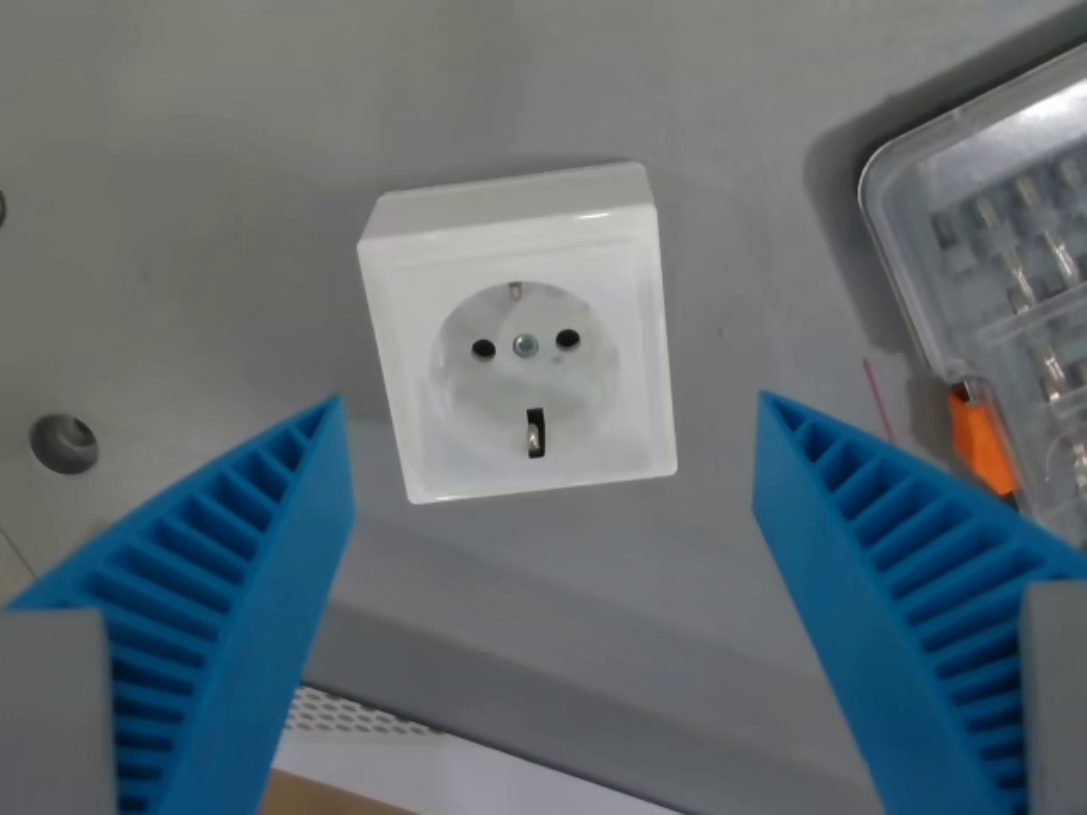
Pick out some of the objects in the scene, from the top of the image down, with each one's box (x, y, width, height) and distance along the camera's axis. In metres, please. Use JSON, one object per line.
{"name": "clear plastic case", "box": [859, 48, 228, 500], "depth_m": 0.235}
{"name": "white power socket", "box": [358, 163, 318, 341], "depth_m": 0.226}

